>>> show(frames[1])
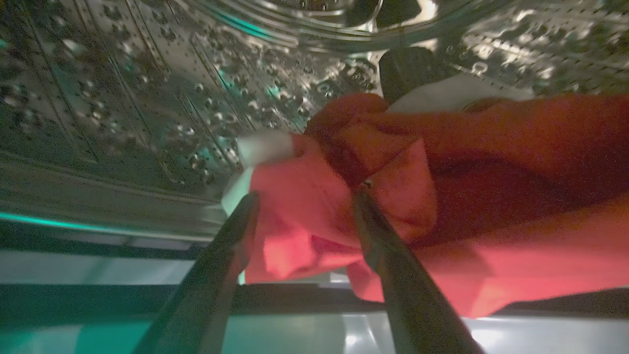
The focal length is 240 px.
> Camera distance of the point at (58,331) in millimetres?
~100 mm
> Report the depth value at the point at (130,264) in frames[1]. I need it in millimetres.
~124 mm
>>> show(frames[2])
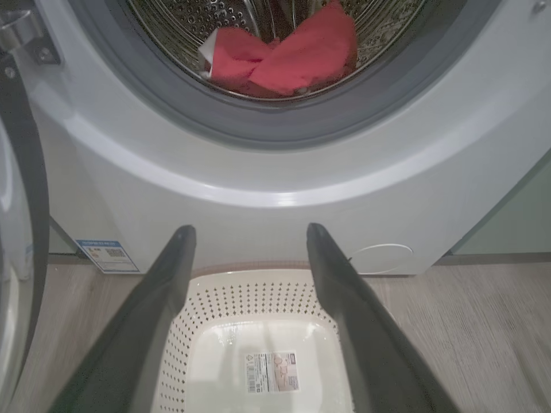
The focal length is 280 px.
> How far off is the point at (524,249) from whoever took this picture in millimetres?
~540 mm
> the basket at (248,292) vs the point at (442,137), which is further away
the basket at (248,292)
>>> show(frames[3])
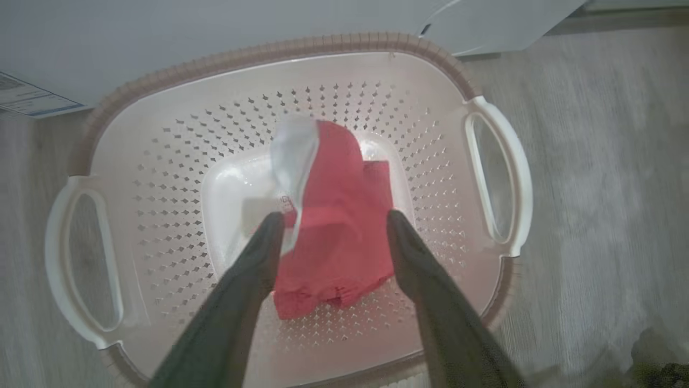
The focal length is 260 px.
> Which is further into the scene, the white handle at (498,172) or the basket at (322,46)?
the white handle
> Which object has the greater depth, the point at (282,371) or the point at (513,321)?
the point at (513,321)
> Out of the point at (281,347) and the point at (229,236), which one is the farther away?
the point at (229,236)
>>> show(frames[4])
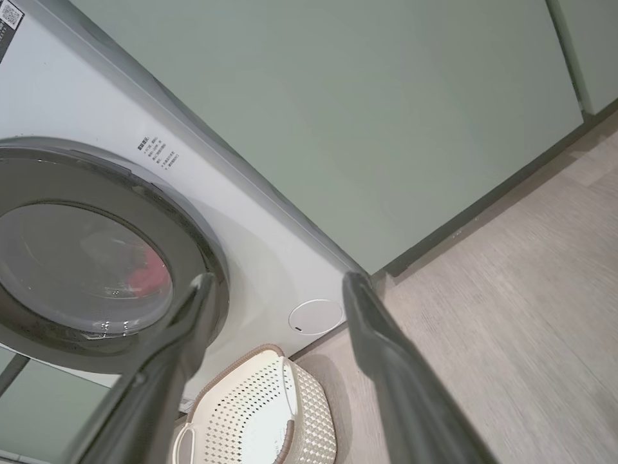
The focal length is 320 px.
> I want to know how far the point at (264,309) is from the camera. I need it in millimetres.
~638 mm
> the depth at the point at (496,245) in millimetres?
~628 mm
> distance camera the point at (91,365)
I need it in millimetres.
~600 mm
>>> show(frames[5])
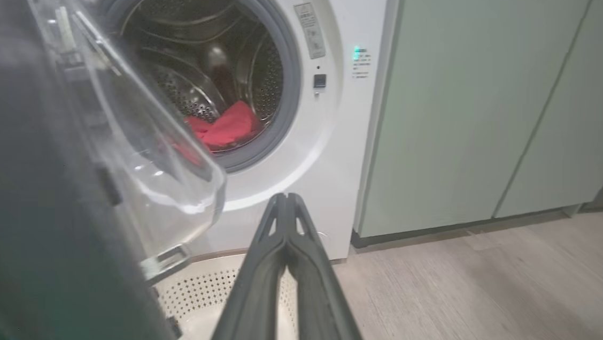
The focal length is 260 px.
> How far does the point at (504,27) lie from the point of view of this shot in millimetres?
~506 mm
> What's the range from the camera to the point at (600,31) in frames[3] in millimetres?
~379 mm
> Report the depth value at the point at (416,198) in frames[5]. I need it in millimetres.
~685 mm
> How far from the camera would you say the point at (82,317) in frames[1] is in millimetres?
~107 mm
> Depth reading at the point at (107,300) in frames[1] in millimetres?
~115 mm
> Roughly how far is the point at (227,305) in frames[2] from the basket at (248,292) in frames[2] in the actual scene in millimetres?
~52 mm
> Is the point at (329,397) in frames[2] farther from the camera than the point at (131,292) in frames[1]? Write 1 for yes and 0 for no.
1
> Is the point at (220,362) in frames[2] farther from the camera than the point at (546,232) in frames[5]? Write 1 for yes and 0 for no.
0
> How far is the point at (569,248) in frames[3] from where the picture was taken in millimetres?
~360 mm
